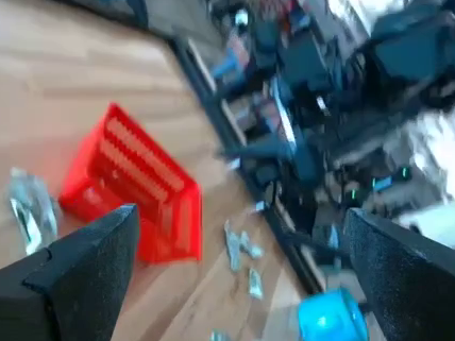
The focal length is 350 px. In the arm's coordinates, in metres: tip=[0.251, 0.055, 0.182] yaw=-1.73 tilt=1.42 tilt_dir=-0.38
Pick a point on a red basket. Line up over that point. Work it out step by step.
Red basket: pixel (124, 172)
Spot straight below the gripper: left of the picture
Error right in the picture: about 0.061 m
Error up in the picture: about 0.239 m
Picture right, in the arm's axes = (cos(yaw), sin(yaw)) = (cos(-1.73), sin(-1.73)) = (-0.159, -0.987)
Picture up, in the arm's axes = (-sin(yaw), cos(yaw)) = (0.987, -0.159)
Move = error right * picture right + error up * picture up = 0.061 * (-0.159, -0.987) + 0.239 * (0.987, -0.159) = (0.226, -0.098) m
Goal = tip + move = (0.251, 0.055) + (0.226, -0.098) = (0.477, -0.043) m
Distance to move = sqrt(0.226^2 + (-0.098)^2) = 0.246 m
Already lined up (within 0.02 m)? 0.246 >= 0.02, so no
